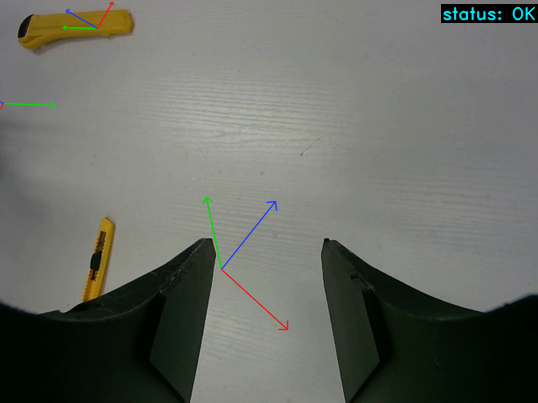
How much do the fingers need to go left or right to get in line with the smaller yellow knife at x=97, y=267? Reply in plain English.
156mm to the left or so.
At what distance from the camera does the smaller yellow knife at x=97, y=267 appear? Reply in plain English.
The smaller yellow knife at x=97, y=267 sits about 305mm away.
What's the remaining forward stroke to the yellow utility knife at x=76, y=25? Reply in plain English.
Close to 254mm.
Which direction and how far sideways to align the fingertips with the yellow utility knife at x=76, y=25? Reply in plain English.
It's 186mm to the left.
